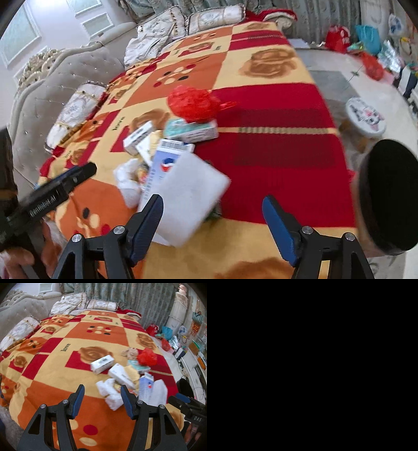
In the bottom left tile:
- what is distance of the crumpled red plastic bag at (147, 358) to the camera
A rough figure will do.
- 8 inches
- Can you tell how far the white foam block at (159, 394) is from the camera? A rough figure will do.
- 6 inches
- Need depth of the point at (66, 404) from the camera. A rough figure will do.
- 3 inches
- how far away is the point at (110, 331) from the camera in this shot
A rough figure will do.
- 17 inches
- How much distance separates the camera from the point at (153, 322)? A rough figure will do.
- 65 inches
